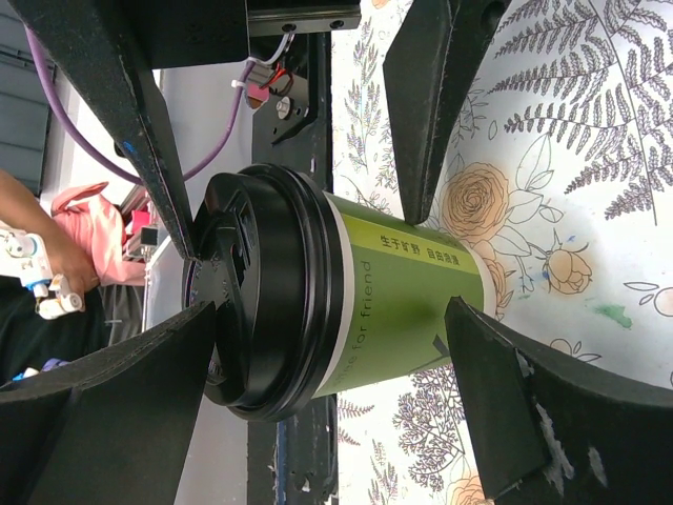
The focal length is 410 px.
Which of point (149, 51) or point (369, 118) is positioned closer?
point (149, 51)

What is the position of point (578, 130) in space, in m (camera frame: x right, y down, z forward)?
(0.099, -0.051, 0.167)

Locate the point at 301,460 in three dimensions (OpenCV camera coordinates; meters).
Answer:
(-0.026, 0.151, 0.305)

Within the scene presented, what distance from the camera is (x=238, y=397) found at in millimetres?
127

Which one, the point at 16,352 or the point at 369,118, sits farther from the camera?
the point at 16,352

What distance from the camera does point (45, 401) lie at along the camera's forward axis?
2.45 inches

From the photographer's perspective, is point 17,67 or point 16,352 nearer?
point 16,352

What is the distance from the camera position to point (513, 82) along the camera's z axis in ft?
0.632

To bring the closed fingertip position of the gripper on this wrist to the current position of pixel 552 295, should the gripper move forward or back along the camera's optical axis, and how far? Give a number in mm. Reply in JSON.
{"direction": "forward", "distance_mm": 20}

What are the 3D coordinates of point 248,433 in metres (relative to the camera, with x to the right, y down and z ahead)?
(-0.078, 0.157, 0.365)

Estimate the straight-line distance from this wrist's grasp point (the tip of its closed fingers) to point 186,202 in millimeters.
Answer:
66

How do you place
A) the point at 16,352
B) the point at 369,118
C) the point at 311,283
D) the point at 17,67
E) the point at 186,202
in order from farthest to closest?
the point at 17,67
the point at 16,352
the point at 369,118
the point at 186,202
the point at 311,283

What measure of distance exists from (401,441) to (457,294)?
10.7 centimetres

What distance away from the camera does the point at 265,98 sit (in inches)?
15.97

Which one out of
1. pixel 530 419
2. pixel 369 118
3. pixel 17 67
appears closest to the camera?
pixel 530 419

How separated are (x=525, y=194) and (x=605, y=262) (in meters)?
0.045

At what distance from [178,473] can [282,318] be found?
0.051 metres

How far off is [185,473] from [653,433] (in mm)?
547

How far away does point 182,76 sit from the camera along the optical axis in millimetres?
685

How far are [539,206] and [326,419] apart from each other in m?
0.197

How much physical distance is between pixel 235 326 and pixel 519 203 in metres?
0.134

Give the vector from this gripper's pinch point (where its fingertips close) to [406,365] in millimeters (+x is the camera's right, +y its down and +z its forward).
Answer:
(28, 23, 10)

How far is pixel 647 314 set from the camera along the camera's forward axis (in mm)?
142

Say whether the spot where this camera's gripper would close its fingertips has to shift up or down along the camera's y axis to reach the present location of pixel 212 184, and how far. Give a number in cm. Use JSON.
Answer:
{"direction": "up", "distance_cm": 4.5}

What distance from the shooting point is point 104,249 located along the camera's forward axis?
0.882m

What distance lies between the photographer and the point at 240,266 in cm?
13.3

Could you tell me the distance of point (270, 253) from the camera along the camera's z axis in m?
0.118
